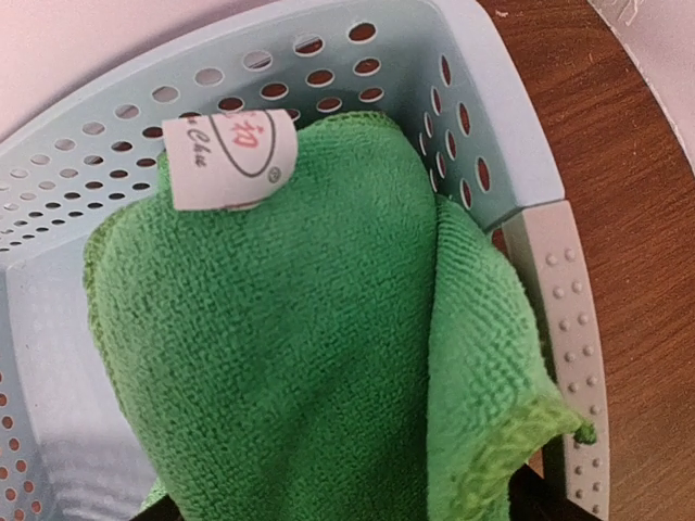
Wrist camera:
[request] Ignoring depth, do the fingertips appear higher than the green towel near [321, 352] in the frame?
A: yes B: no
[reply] B
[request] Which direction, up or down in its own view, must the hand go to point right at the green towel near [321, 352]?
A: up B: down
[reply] A
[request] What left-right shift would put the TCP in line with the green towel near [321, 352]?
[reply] 0.008 metres left.
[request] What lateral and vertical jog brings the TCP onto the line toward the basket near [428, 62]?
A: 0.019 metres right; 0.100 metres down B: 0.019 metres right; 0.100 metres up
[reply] B
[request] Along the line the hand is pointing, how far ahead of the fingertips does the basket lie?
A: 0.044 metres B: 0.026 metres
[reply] A
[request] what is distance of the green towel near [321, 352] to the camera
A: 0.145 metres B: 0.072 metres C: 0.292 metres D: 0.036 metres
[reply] B
